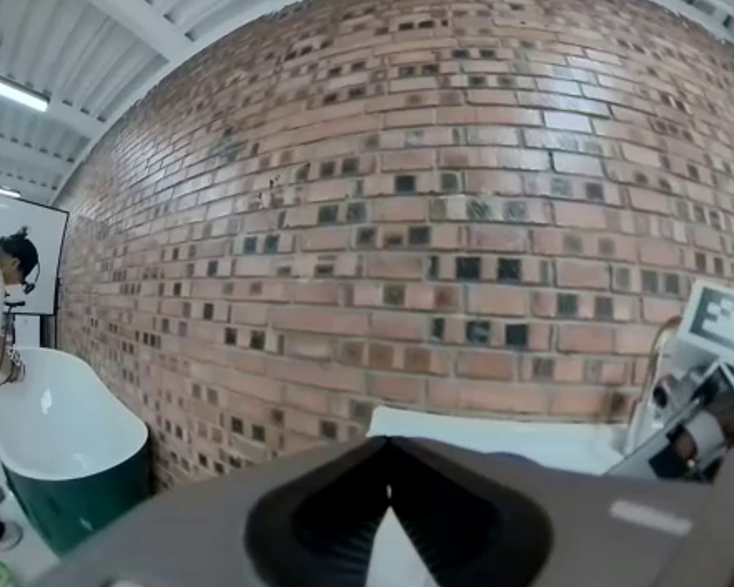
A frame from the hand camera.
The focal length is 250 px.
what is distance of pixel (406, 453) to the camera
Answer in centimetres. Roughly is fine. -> 8 centimetres
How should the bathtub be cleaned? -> Gently, with a soft, non-abrasive cloth.
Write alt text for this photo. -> A wide-angle view of a brick wall with a bathtub at the left and a dark gripper in front.
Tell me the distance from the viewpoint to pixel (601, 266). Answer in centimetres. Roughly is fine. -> 37 centimetres
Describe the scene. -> A brick wall with scattered dark bricks curves across a wide-angle view, under a white ceiling with lights. At the left are a person and a bathtub that is white inside and dark green outside. A dark gripper is at the bottom, and a black and white square marker is at the right.
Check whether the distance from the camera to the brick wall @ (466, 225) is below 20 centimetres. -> nope
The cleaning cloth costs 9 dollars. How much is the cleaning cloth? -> The cleaning cloth costs 9 dollars.
